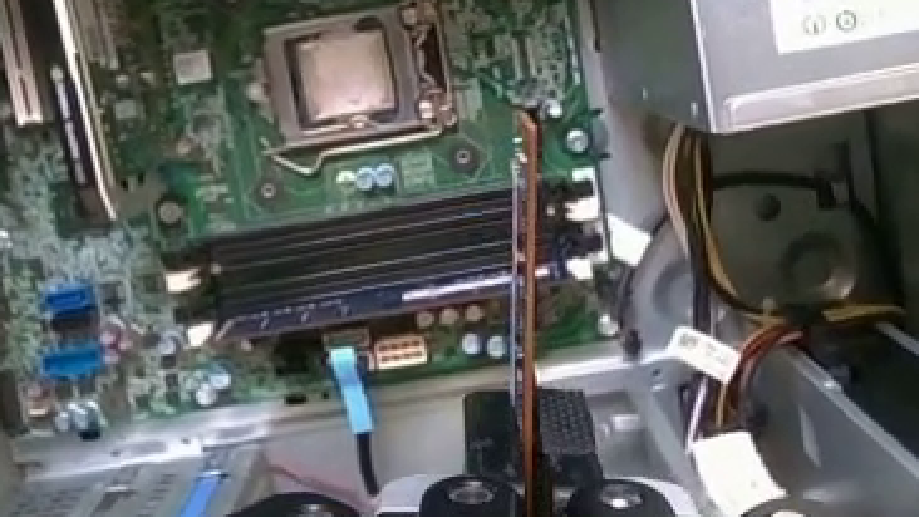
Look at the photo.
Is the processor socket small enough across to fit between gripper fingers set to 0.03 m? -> No
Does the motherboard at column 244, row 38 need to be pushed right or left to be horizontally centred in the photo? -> right
